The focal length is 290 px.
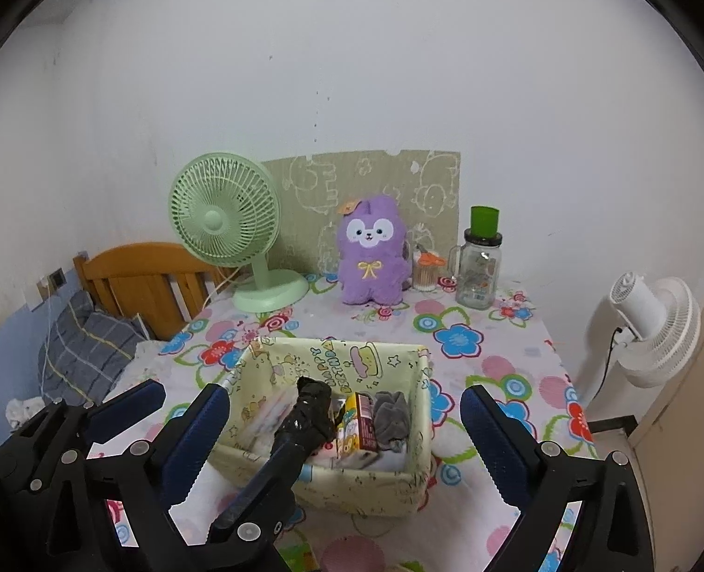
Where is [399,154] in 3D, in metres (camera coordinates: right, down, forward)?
(0.098, -0.273, 0.544)

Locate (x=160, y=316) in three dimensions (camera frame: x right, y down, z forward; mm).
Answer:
(-694, 98, 870)

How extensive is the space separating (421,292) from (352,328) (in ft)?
0.586

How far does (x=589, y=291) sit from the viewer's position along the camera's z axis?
0.568 meters

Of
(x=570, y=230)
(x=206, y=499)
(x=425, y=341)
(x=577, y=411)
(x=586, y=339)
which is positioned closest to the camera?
(x=206, y=499)

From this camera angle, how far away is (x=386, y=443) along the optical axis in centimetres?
23.6

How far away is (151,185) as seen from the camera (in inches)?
26.14

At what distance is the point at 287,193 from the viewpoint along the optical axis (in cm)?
62.8

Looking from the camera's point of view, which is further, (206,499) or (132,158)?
(132,158)

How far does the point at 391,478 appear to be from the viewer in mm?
162

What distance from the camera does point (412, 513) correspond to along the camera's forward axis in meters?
0.190

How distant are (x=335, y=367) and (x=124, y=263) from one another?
0.950m

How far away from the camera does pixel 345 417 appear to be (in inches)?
10.64

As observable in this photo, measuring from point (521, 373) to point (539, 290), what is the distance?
0.358 m

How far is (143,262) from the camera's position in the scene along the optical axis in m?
0.768

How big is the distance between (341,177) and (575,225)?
55.6 cm

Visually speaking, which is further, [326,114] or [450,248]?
[450,248]

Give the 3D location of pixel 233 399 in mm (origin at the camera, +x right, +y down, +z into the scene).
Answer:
(-118, 112, 254)

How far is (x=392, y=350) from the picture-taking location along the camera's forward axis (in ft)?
0.954

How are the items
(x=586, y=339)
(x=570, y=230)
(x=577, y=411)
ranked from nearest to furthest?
(x=577, y=411) → (x=570, y=230) → (x=586, y=339)

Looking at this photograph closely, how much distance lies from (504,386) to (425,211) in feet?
1.291

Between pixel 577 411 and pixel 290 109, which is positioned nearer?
pixel 577 411

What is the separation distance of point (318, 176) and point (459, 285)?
0.373 meters
